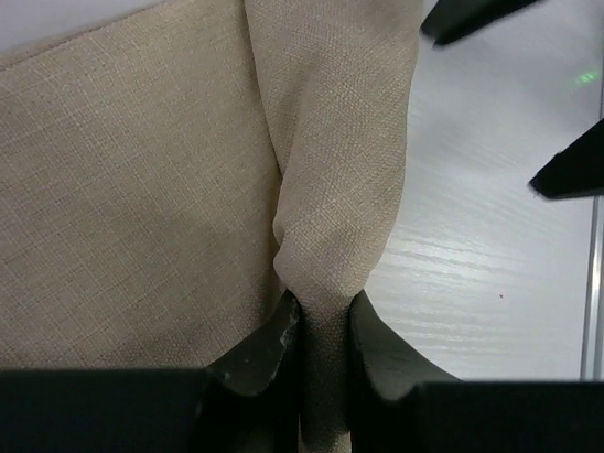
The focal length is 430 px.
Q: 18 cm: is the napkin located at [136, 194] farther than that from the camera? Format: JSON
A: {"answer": false}
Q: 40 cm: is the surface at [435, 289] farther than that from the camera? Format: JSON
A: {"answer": false}
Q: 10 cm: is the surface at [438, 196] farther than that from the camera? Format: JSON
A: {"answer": true}
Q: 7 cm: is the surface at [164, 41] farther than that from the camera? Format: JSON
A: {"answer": true}
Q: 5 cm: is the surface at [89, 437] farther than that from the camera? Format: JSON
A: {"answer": false}
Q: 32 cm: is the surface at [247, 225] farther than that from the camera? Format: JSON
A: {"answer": false}
